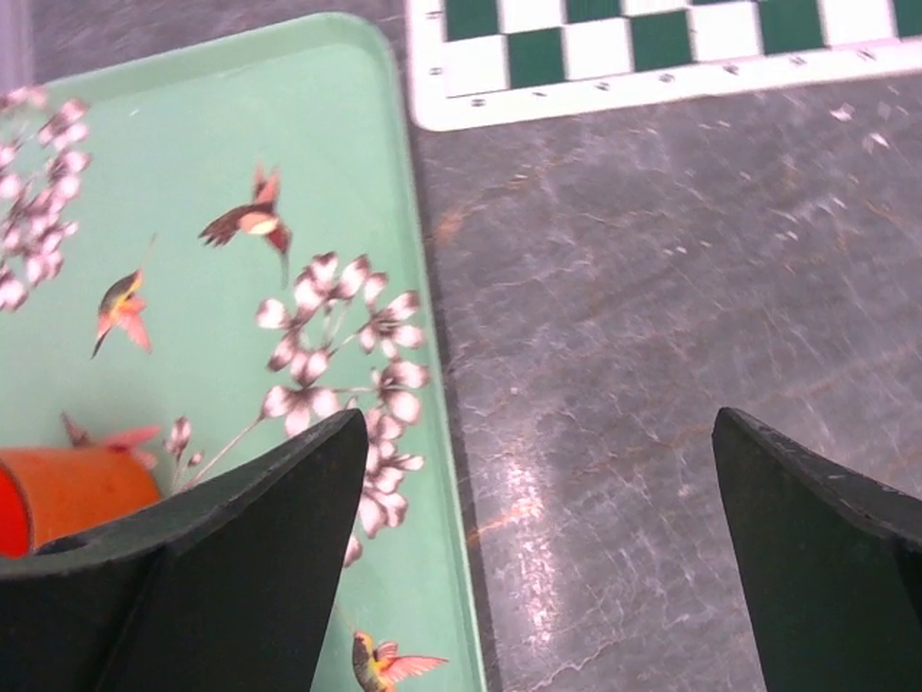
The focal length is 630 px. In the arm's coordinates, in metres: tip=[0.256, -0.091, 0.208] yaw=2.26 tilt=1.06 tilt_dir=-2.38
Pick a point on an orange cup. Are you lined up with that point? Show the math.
Orange cup: pixel (22, 496)
Where the gripper would land if it went straight down: (586, 443)
Gap right in the picture ≈ -0.251 m
Gap up in the picture ≈ -0.024 m
Picture right, in the arm's axes = (cos(yaw), sin(yaw)) = (cos(2.26), sin(2.26)) = (-0.636, 0.772)
Picture up, in the arm's axes = (-sin(yaw), cos(yaw)) = (-0.772, -0.636)
Move = gap right * picture right + gap up * picture up = -0.251 * (-0.636, 0.772) + (-0.024) * (-0.772, -0.636) = (0.178, -0.179) m
Goal = tip + move = (0.256, -0.091) + (0.178, -0.179) = (0.434, -0.270) m
Distance to move = sqrt(0.178^2 + (-0.179)^2) = 0.252 m
Lined up (within 0.02 m)? 0.252 >= 0.02, so no
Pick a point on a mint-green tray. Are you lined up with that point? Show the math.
Mint-green tray: pixel (275, 97)
Where the gripper would land if it went straight down: (586, 443)
Gap right in the picture ≈ -0.190 m
Gap up in the picture ≈ 0.213 m
Picture right, in the arm's axes = (cos(yaw), sin(yaw)) = (cos(2.26), sin(2.26)) = (-0.636, 0.772)
Picture up, in the arm's axes = (-sin(yaw), cos(yaw)) = (-0.772, -0.636)
Move = gap right * picture right + gap up * picture up = -0.190 * (-0.636, 0.772) + 0.213 * (-0.772, -0.636) = (-0.044, -0.282) m
Goal = tip + move = (0.256, -0.091) + (-0.044, -0.282) = (0.212, -0.373) m
Distance to move = sqrt((-0.044)^2 + (-0.282)^2) = 0.285 m
Lined up (within 0.02 m)? 0.285 >= 0.02, so no
